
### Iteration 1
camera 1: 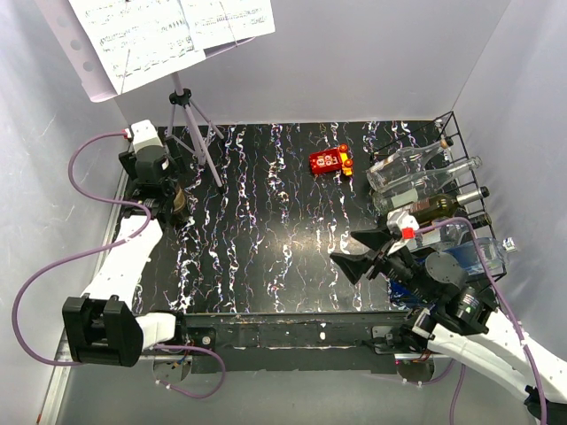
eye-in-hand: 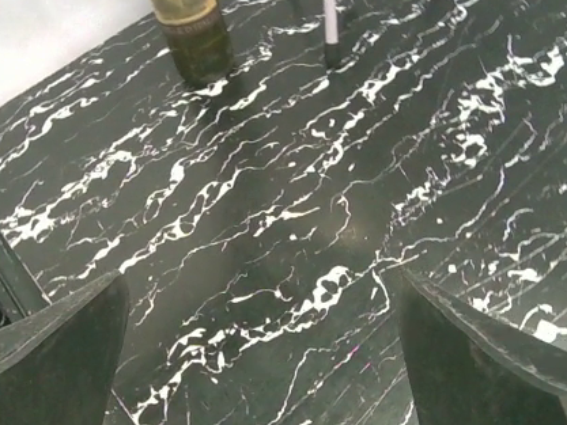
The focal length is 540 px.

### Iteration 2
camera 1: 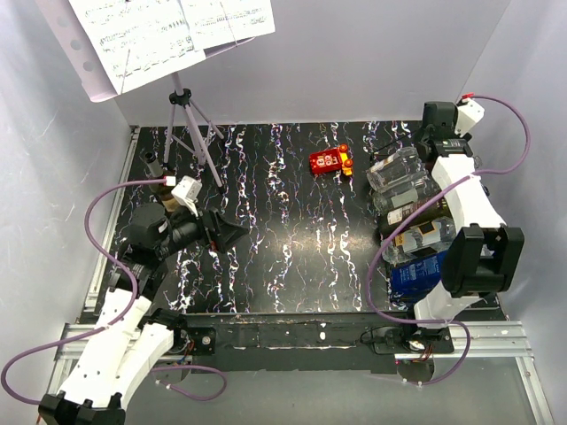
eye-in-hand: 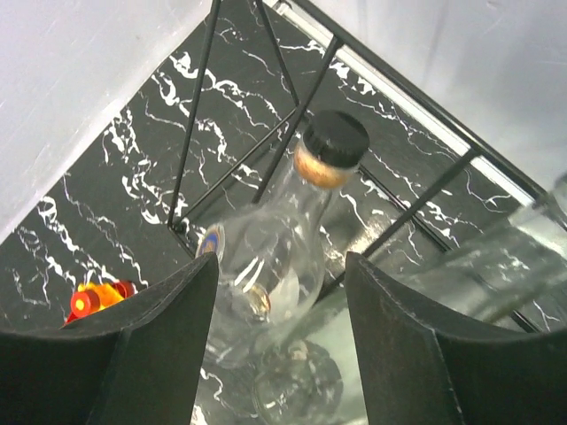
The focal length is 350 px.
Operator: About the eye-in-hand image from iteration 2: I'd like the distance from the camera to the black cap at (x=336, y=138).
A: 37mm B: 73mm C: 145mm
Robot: C
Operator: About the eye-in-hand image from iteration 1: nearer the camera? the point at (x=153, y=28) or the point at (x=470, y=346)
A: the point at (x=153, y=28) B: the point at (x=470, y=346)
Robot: B
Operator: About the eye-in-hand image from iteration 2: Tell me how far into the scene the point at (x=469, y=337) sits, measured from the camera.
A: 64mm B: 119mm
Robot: A
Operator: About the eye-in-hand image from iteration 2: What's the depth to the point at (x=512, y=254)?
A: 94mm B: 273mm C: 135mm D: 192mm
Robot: C
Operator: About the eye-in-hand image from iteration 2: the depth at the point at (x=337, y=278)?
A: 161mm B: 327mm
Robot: B
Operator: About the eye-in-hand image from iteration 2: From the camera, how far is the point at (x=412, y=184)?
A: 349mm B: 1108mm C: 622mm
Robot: A
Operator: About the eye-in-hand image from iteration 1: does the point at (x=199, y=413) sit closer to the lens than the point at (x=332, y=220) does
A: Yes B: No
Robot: A
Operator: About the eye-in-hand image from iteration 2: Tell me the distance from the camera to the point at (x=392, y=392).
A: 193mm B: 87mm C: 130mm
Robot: B
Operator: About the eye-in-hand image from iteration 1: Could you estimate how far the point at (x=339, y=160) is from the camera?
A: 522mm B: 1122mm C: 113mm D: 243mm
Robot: A
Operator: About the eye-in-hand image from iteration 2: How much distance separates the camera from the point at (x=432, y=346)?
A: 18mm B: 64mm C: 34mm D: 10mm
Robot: B
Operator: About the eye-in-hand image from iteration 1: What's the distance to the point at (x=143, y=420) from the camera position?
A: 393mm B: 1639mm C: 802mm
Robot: A
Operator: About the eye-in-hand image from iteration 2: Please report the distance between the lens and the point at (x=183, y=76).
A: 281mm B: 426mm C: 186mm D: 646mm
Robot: B
